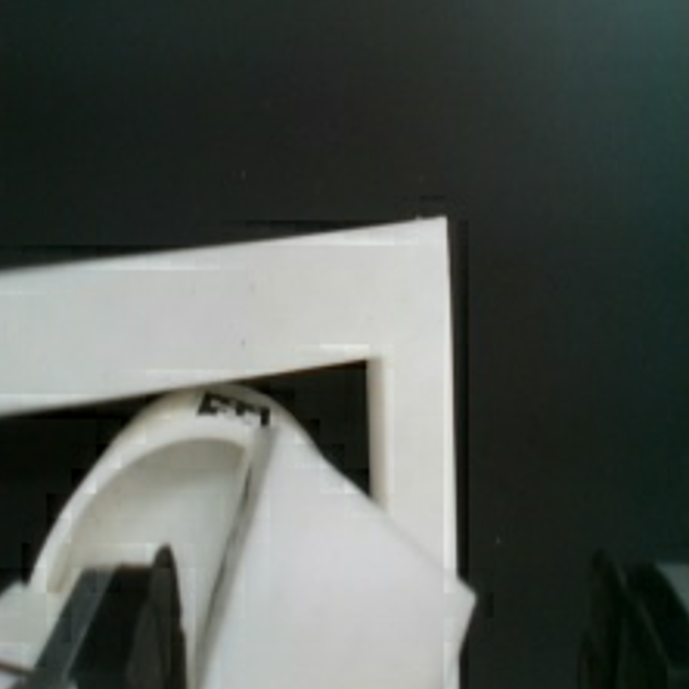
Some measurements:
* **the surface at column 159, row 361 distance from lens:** 0.128 m.
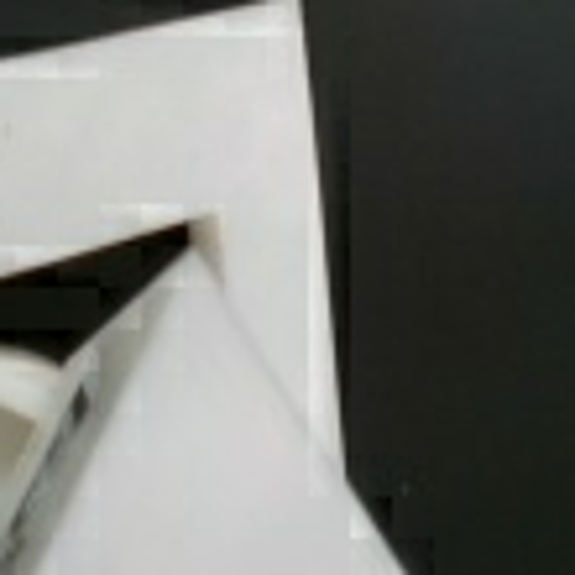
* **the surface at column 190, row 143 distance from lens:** 0.151 m.
